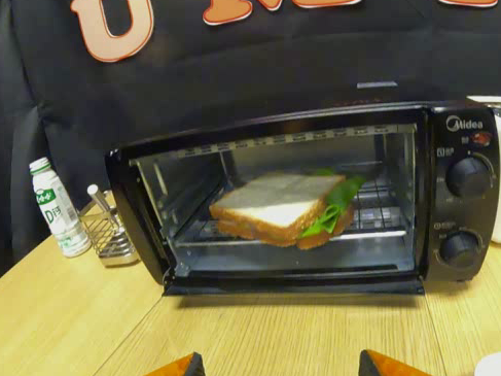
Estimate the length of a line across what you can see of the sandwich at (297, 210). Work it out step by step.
Physical span ~ 12.8 cm
Endpoints: (211, 214), (353, 208)
Apparent span = sqrt((353 - 211)**2 + (214 - 208)**2) = 142 px
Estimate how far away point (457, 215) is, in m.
0.236
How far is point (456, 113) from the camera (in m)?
0.198
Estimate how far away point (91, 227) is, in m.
0.494
